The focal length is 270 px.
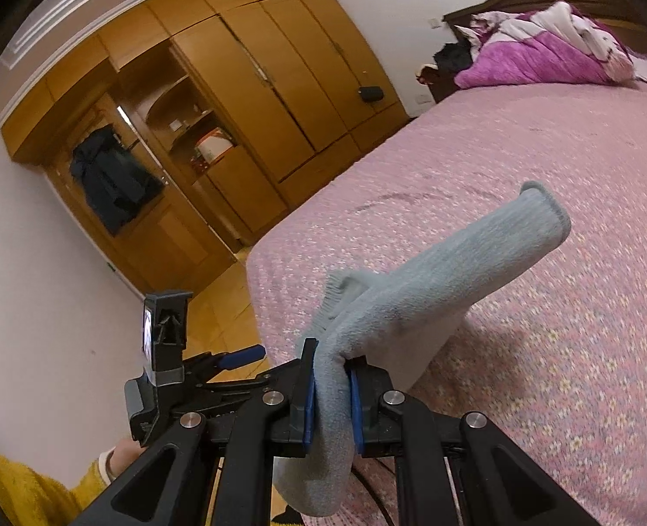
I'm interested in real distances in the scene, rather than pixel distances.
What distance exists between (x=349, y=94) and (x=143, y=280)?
7.740 ft

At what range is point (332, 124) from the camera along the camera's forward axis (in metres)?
1.994

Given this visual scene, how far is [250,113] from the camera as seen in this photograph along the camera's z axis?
168.6cm

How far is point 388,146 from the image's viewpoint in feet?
2.568

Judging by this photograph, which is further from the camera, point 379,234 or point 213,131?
point 213,131

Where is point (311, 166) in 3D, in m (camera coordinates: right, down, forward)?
(-0.101, -0.752, 2.012)

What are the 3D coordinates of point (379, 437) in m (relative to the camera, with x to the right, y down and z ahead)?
(0.015, 0.048, 0.061)

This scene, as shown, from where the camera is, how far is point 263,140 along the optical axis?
179.3 centimetres

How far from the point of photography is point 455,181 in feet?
1.319

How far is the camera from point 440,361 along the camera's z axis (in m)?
0.206

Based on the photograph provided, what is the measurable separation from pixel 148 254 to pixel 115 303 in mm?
539

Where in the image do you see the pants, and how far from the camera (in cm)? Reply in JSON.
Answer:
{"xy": [421, 290], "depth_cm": 10.6}

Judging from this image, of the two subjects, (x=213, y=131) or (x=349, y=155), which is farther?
(x=349, y=155)

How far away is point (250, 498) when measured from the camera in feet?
0.125

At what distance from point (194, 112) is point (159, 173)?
57.8 cm

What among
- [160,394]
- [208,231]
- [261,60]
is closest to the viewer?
[160,394]

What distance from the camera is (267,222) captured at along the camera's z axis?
6.870 ft

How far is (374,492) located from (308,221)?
0.527 m
